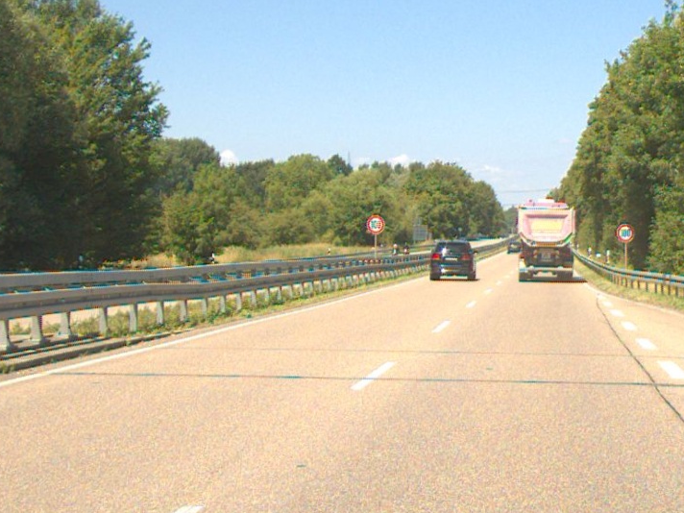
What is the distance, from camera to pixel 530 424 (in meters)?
13.8

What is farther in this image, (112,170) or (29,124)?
(112,170)

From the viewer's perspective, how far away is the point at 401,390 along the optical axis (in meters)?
17.2

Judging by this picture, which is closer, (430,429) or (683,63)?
(430,429)

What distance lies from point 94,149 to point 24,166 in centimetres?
463

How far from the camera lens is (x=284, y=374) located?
63.6 ft

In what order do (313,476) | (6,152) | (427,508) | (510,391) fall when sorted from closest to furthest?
(427,508) < (313,476) < (510,391) < (6,152)

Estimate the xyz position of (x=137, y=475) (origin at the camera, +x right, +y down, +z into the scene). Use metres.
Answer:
(-1.35, 1.39, 10.64)

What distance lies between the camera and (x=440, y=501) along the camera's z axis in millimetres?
9525

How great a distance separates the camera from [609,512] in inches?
360

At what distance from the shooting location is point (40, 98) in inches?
2744

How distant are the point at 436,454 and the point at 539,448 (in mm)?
950

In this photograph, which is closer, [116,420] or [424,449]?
[424,449]

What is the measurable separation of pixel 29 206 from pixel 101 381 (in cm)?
5004

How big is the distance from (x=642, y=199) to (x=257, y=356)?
4486 centimetres

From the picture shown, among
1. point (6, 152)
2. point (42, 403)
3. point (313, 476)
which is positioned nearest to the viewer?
point (313, 476)

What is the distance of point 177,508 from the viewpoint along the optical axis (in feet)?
30.5

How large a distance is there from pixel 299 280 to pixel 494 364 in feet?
78.1

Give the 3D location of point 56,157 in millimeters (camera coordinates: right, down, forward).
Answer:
(-12886, -4331, 72829)

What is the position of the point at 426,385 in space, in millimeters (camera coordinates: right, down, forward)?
(972, 1417, 17914)

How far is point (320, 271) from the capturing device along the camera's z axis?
51.5m

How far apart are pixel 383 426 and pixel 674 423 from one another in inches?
106

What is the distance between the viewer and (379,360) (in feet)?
70.5
